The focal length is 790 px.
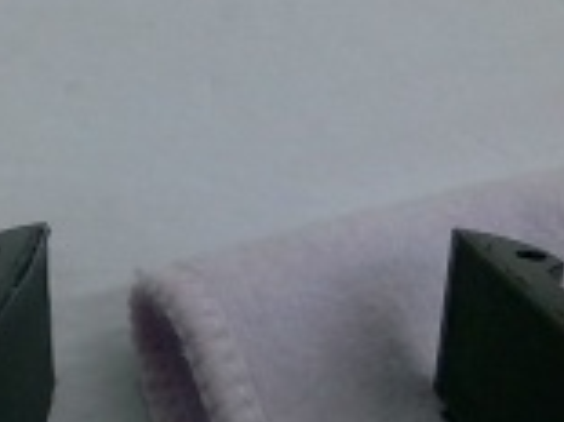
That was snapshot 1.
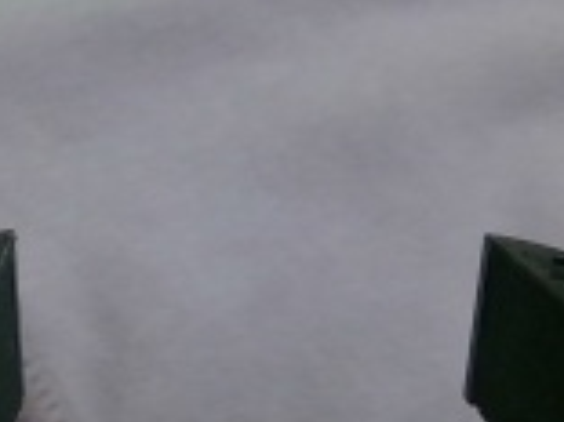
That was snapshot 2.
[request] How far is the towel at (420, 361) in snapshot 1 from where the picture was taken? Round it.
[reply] Around 10 centimetres.
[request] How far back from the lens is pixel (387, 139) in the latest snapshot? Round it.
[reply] Its depth is about 19 centimetres.
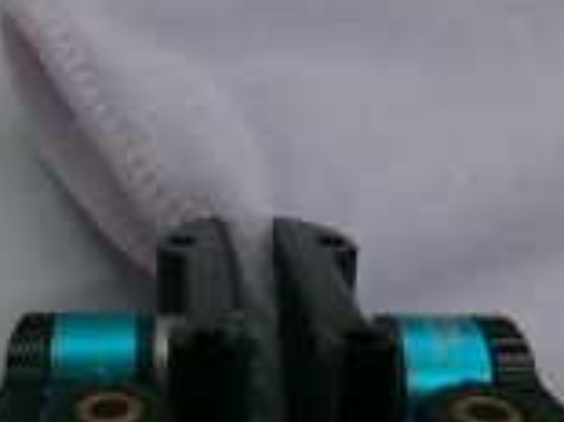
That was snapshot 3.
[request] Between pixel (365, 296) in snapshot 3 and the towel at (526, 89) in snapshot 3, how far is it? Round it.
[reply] Best guess: 8 centimetres.
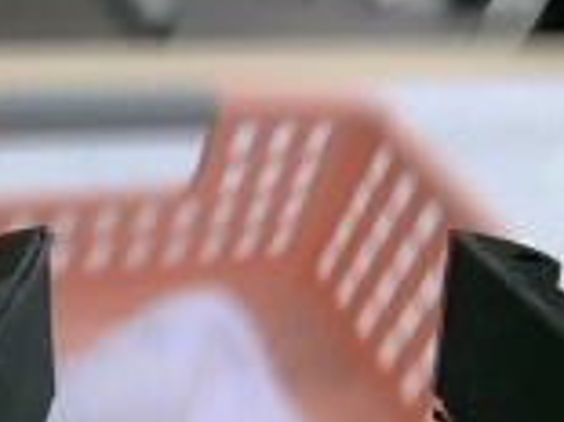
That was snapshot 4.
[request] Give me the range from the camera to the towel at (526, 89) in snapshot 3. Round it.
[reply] Close to 18 centimetres.
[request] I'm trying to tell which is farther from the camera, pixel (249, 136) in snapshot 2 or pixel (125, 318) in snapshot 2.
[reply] The farther one is pixel (249, 136) in snapshot 2.
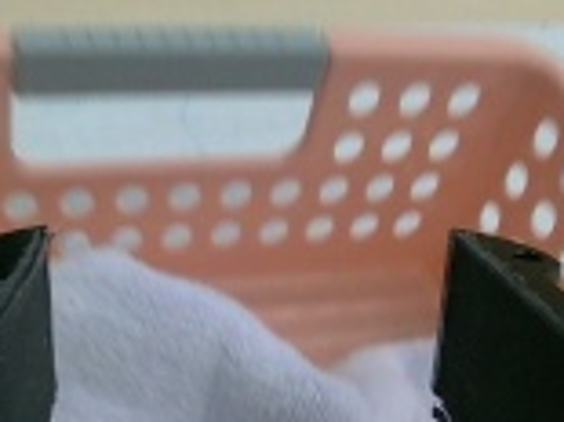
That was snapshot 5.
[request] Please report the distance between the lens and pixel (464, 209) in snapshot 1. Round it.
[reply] Pixel (464, 209) in snapshot 1 sits about 13 centimetres away.
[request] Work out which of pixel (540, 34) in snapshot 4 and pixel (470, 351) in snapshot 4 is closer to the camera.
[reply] Closer: pixel (470, 351) in snapshot 4
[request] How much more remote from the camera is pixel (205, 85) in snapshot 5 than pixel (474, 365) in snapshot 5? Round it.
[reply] by 10 centimetres
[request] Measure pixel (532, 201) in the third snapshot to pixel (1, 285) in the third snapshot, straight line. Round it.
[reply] 10 centimetres
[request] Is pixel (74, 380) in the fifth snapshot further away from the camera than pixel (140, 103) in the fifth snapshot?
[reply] no
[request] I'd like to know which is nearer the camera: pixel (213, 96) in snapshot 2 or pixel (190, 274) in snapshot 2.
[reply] Looks like pixel (190, 274) in snapshot 2.
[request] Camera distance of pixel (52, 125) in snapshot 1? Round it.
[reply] I'd say 13 centimetres.
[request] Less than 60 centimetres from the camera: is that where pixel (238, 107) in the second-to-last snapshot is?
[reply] yes
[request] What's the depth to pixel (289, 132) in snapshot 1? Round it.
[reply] About 14 centimetres from the camera.
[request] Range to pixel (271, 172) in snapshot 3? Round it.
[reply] Estimated at 14 centimetres.
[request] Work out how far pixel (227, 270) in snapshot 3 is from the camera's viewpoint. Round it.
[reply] It's 9 centimetres away.
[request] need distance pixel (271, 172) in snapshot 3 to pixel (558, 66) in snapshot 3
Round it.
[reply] Around 9 centimetres, point to point.
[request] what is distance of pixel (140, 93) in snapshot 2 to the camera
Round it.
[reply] I'd estimate 17 centimetres.
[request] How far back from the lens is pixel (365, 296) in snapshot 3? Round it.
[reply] Approximately 13 centimetres.
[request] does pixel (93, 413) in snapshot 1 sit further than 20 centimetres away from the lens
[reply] no
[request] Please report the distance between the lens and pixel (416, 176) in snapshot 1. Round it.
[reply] It's about 15 centimetres away.
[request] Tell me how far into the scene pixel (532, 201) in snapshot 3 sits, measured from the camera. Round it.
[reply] It's roughly 16 centimetres from the lens.
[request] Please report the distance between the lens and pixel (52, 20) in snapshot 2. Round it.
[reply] Pixel (52, 20) in snapshot 2 sits about 17 centimetres away.
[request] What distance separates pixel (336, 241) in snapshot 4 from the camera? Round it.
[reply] Roughly 31 centimetres from the viewpoint.
